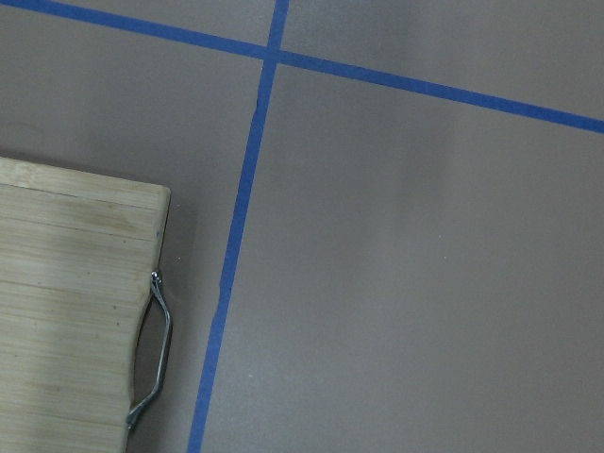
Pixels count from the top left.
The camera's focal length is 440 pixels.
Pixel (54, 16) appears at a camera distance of 33 centimeters.
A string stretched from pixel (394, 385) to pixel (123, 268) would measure 23 centimeters.
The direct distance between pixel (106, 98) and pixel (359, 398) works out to 30 centimeters.
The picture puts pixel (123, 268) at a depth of 31 centimeters.
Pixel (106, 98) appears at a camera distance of 33 centimeters.
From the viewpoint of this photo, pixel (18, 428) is 31 centimeters away.
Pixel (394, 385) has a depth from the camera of 34 centimeters.
